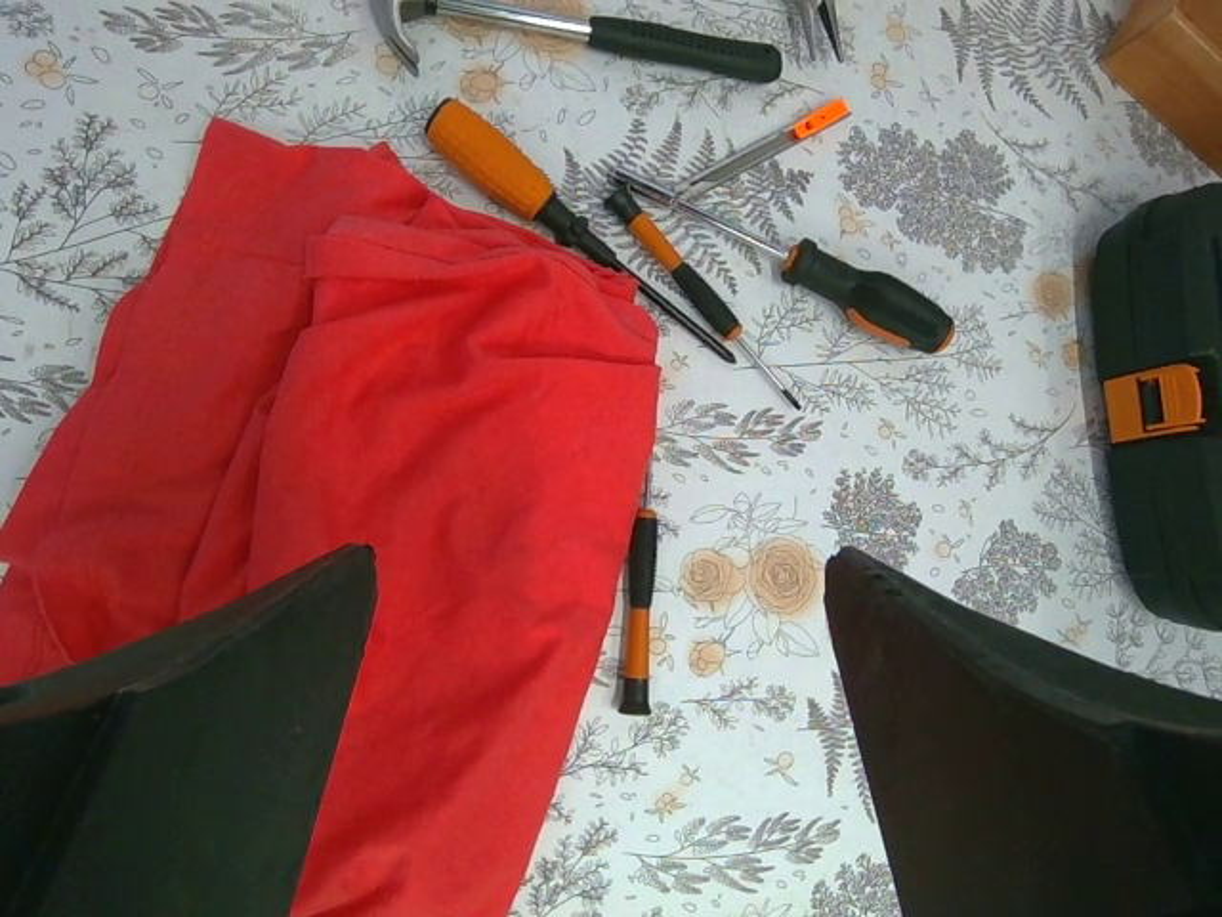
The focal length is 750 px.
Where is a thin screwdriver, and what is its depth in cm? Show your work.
Location: (621, 201)
Endpoints: (613, 194), (800, 406)
Size in pixels = √((800 - 613)² + (406 - 194)²) = 283 px
Real size ≈ 14.3 cm
Distance from the camera = focal length · real size / size in pixels = 750 · 14.3 / 283 = 37.9 cm
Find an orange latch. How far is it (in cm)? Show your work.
Location: (1152, 402)
Endpoints: (1149, 372), (1160, 434)
Size in pixels = √((1160 - 1149)² + (434 - 372)²) = 63 px
Real size ≈ 3.5 cm
Distance from the camera = focal length · real size / size in pixels = 750 · 3.5 / 63 = 41.7 cm
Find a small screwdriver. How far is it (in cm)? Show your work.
Location: (642, 549)
Endpoints: (634, 713), (644, 489)
Size in pixels = √((644 - 634)² + (713 - 489)²) = 224 px
Real size ≈ 10.3 cm
Distance from the camera = focal length · real size / size in pixels = 750 · 10.3 / 224 = 34.5 cm
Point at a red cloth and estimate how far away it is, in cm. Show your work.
Location: (350, 358)
Endpoints: (83, 396), (594, 663)
Size in pixels = √((594 - 83)² + (663 - 396)²) = 577 px
Real size ≈ 23.7 cm
Distance from the camera = focal length · real size / size in pixels = 750 · 23.7 / 577 = 30.8 cm
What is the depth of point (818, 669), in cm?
37.5
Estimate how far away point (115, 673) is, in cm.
8.4
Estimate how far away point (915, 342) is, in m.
0.390
